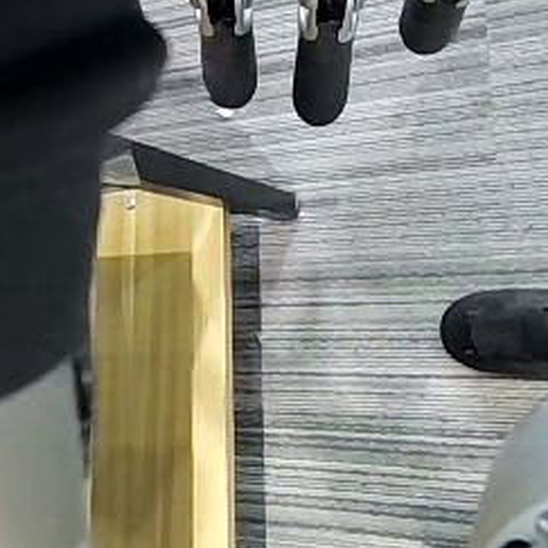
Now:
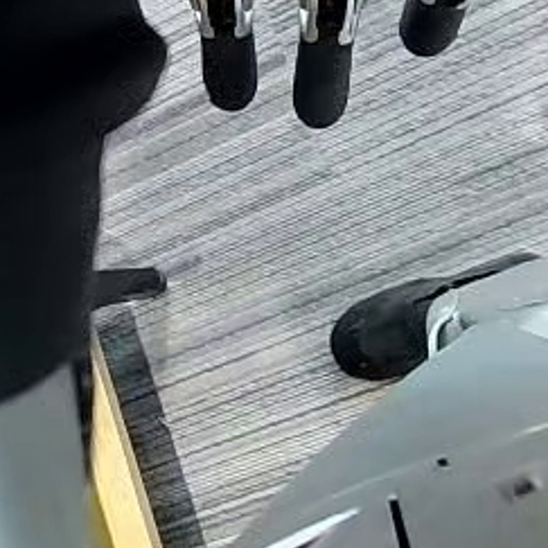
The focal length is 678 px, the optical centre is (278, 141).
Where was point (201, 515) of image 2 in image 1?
[268, 431]
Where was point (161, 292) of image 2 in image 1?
[292, 218]
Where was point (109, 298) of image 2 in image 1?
[243, 207]
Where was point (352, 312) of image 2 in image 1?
[473, 299]
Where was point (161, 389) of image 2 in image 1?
[264, 306]
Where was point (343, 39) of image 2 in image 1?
on the gripper
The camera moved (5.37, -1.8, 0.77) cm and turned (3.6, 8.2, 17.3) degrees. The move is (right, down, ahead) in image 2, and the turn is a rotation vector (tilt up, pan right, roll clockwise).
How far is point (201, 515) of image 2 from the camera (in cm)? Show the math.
Same point in image 1: (268, 431)
Lens distortion: small
Without the rotation = (268, 431) rotated by (-3.6, -8.2, -17.3) degrees = (267, 487)
Parallax in x = 267 - 201 = 66 px
Pixels from centre = 267 - 278 = -11 px
Depth = (focal length * move right - pixels from centre * move ahead) / parallax = (678 * 5.37 - (-11) * 0.77) / 66 = (3640.86 - (-8.47)) / 66 = 3649.33 / 66 = 55.3 cm
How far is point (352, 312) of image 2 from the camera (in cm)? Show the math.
Same point in image 1: (473, 299)
Lens distortion: small
Without the rotation = (473, 299) rotated by (-3.6, -8.2, -17.3) degrees = (418, 288)
Parallax in x = 418 - 352 = 66 px
Pixels from centre = 418 - 278 = 140 px
Depth = (focal length * move right - pixels from centre * move ahead) / parallax = (678 * 5.37 - 140 * 0.77) / 66 = (3640.86 - 107.8) / 66 = 3533.06 / 66 = 53.5 cm
